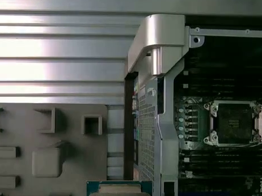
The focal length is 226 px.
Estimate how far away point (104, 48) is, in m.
0.378
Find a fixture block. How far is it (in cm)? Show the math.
Pixel: (38, 165)
Endpoints: (49, 146), (49, 177)
Span in the image = 177 - 146 = 31 px
Actual span ≈ 3.2 cm
Depth = focal length · actual span / span in the image = 226 · 3.2 / 31 = 23.3 cm
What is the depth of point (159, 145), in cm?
21.6
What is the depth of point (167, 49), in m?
0.213
